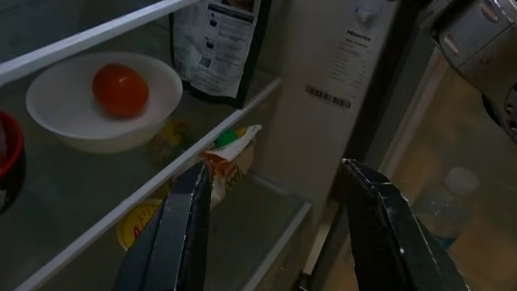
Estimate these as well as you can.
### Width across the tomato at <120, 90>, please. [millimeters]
Roughly 64 millimeters.

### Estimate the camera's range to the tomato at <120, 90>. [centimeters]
I'd estimate 42.9 centimeters.

